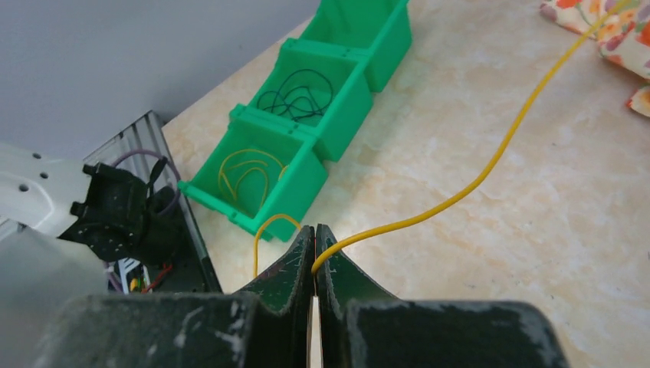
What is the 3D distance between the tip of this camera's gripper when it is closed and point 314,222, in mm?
256

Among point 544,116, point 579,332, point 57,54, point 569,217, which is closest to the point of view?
point 579,332

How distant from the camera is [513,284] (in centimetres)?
30.3

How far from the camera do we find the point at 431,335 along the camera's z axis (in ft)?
0.102

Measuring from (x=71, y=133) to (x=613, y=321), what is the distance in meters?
0.791

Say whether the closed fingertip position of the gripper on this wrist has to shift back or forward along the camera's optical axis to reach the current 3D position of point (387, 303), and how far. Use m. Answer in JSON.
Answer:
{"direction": "back", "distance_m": 0.116}

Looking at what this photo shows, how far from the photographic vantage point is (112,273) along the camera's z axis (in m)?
0.471

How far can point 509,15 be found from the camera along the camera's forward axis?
45.1 cm

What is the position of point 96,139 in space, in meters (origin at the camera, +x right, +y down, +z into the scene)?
(-0.433, -0.088, 0.621)

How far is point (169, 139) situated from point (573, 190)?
0.582 meters

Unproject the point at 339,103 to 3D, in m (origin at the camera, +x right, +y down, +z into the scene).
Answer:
(0.016, -0.093, 0.373)

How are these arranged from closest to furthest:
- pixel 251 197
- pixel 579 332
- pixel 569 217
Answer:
pixel 579 332 < pixel 569 217 < pixel 251 197

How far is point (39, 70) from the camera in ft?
1.662

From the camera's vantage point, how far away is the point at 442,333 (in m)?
0.031

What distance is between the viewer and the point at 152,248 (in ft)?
1.328

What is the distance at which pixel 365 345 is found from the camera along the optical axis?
31mm

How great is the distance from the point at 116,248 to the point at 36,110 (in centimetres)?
36.3

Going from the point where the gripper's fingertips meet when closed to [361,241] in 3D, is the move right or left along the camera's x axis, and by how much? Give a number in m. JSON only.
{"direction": "right", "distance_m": 0.044}

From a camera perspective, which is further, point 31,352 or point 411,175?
point 31,352

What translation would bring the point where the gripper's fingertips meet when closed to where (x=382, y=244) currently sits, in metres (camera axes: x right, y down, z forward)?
(0.067, 0.043, 0.213)

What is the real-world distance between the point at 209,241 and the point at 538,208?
38.9 centimetres

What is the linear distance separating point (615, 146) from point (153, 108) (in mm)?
703

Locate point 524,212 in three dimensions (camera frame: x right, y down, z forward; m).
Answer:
(0.199, 0.026, 0.328)

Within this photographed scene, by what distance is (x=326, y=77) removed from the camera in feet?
1.498

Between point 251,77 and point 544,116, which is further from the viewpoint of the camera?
point 251,77

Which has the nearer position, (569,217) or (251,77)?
(569,217)

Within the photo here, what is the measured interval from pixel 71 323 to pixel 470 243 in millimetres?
349
